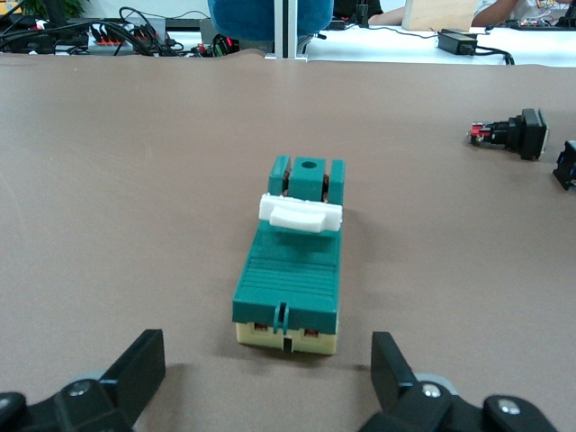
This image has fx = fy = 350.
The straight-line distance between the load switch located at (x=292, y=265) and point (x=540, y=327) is 12.2 centimeters.
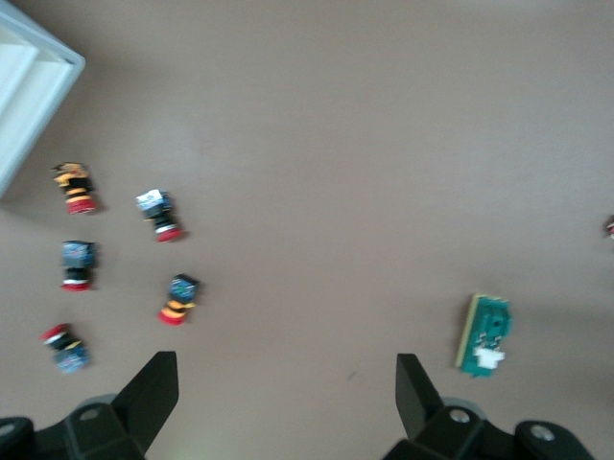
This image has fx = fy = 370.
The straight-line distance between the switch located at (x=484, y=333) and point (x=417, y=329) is 9.7 centimeters.
